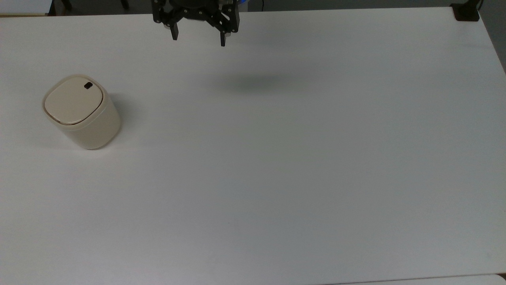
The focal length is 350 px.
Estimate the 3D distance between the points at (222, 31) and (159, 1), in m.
0.117
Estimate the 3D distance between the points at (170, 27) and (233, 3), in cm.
13.1
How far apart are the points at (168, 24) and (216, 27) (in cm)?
8.7
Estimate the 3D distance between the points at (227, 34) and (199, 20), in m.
0.058
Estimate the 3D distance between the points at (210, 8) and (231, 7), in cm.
3.6
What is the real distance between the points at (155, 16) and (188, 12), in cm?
6.5
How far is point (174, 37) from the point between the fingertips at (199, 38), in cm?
4.6
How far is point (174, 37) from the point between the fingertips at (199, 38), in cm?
4.6
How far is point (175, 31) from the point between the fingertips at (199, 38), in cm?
4.6
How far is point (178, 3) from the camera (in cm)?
56.0
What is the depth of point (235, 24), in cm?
61.7
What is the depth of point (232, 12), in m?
0.591
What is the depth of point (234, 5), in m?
0.597
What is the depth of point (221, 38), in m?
0.657
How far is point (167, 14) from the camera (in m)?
0.639
